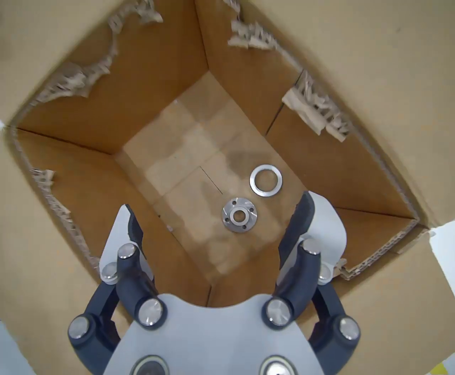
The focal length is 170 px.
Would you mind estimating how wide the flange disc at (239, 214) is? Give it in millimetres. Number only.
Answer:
57
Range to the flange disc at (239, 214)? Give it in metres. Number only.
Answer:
0.282
